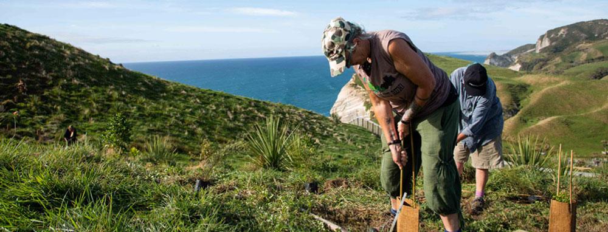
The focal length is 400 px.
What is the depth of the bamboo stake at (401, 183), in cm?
322.5
